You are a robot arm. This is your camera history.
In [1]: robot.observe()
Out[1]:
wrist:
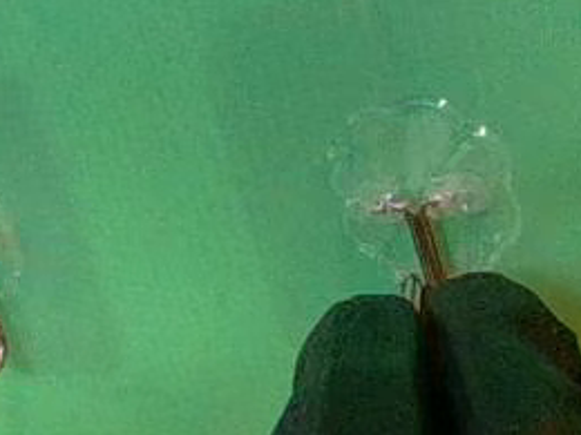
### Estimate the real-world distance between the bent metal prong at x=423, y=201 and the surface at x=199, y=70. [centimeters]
~4.0 cm

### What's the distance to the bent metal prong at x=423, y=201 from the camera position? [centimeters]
The bent metal prong at x=423, y=201 sits about 12.7 cm away.

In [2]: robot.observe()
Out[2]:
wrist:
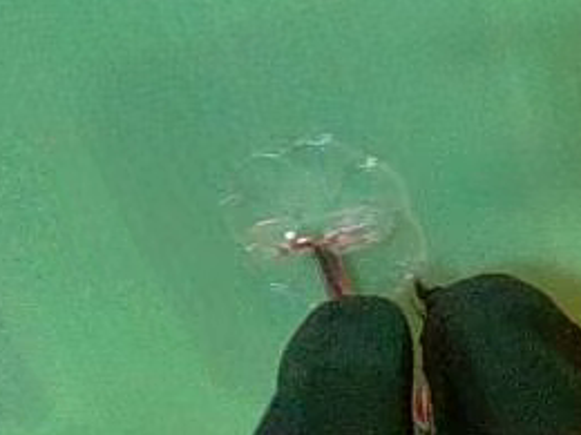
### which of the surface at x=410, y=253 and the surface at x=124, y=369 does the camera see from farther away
The surface at x=124, y=369 sits farther back.

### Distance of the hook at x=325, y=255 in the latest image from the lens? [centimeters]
Approximately 12.4 cm.

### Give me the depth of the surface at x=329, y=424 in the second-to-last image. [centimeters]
About 6.9 cm.

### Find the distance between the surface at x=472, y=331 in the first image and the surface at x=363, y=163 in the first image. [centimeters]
Roughly 5.0 cm in a straight line.

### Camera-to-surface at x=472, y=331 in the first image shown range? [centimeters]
It's 8.3 cm away.

